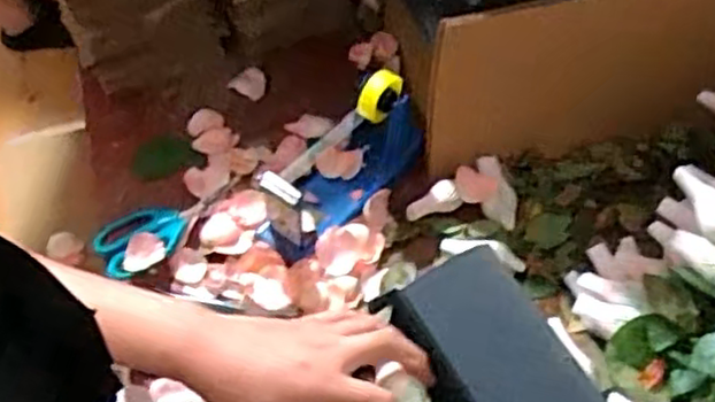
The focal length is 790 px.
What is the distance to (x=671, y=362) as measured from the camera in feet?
2.059

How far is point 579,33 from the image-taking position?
79.0cm

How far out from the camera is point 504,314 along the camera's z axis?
0.576m

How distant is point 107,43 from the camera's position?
33.80 inches

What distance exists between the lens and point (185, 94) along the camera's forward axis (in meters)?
0.904

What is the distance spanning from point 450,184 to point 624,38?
0.771 ft

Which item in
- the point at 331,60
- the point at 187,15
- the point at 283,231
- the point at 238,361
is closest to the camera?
the point at 238,361

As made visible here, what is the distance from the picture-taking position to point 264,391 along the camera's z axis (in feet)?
1.688

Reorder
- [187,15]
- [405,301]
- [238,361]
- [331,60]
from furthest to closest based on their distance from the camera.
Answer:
1. [331,60]
2. [187,15]
3. [405,301]
4. [238,361]

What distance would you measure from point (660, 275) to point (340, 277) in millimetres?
291

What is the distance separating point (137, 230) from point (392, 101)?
28.5 cm

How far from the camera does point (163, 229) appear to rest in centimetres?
80.3

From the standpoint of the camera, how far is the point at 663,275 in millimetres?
684

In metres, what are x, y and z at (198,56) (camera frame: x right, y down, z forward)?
(-0.179, -0.162, 0.892)

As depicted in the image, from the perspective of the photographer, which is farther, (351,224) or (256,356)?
(351,224)

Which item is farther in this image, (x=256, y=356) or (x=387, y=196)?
(x=387, y=196)

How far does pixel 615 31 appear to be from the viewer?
789mm

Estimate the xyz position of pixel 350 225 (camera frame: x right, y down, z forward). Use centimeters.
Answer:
(-0.7, 2.4, 78.7)

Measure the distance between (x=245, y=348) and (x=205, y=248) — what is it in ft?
0.930

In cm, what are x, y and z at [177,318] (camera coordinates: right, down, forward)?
(-11.7, 7.7, 52.5)

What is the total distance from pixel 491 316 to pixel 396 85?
274 mm

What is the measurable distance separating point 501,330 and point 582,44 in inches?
14.41
